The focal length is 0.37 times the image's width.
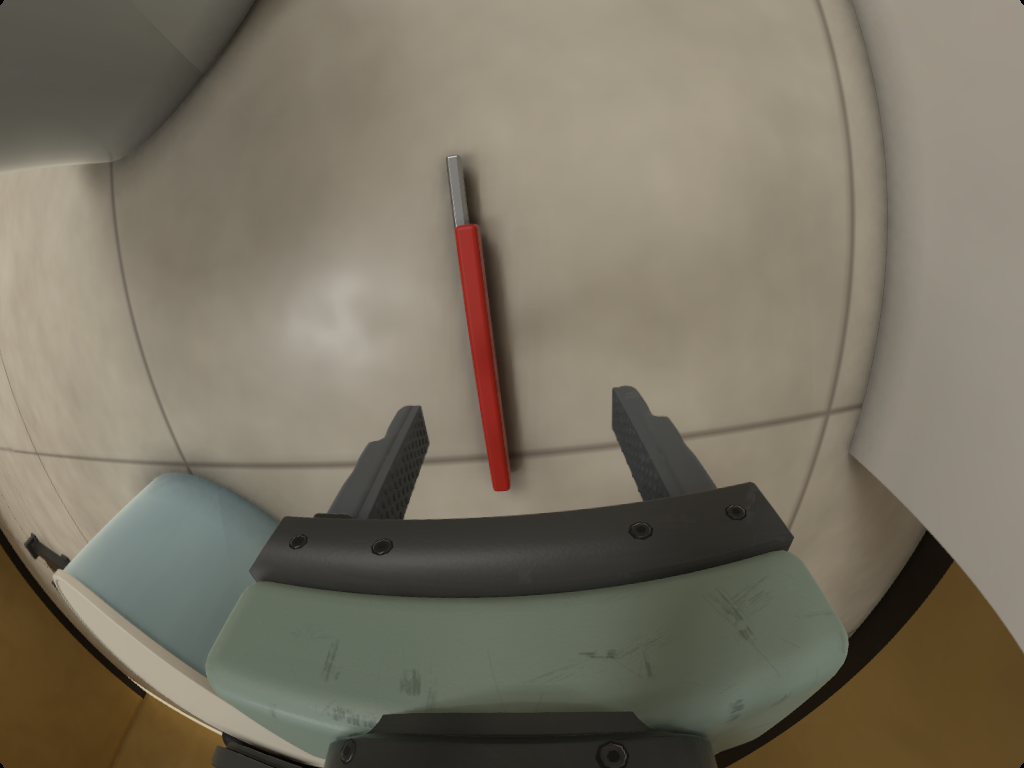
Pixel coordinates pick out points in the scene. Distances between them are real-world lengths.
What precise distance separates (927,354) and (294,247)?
0.459 metres

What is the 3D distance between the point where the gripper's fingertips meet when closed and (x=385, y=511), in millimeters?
73

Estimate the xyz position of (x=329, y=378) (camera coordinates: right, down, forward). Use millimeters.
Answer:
(-125, -4, 243)

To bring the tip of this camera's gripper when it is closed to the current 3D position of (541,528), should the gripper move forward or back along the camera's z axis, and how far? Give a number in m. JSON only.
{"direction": "back", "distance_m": 0.093}

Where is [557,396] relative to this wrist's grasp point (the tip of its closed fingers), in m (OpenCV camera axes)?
(0.027, -0.006, 0.084)

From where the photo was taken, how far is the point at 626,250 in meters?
0.209

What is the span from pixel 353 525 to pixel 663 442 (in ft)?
0.301

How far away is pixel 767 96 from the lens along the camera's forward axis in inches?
6.35

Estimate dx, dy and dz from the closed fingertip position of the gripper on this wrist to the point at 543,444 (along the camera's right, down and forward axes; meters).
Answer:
(0.019, 0.028, 0.098)

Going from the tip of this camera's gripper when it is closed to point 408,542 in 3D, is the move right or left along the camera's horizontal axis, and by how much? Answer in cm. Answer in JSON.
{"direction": "left", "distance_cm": 2.3}

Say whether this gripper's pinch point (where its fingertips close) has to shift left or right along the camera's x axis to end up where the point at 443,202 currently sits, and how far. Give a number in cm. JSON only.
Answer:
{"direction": "left", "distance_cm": 4.2}

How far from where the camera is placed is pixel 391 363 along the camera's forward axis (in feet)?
0.783

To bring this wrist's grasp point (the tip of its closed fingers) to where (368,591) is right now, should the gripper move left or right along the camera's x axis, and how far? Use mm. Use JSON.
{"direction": "left", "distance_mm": 29}

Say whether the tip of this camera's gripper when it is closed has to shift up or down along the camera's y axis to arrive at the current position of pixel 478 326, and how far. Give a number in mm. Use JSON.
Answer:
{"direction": "up", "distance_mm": 45}

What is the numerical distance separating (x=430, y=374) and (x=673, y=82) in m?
0.242

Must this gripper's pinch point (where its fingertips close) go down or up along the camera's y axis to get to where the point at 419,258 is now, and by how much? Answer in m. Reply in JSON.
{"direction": "up", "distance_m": 0.088}

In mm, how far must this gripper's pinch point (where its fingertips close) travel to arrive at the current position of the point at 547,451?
108

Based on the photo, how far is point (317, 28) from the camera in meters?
0.147

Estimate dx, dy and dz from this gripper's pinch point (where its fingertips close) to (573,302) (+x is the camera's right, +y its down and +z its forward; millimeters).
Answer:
(34, -62, 59)

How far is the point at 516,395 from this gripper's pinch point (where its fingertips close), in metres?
0.084
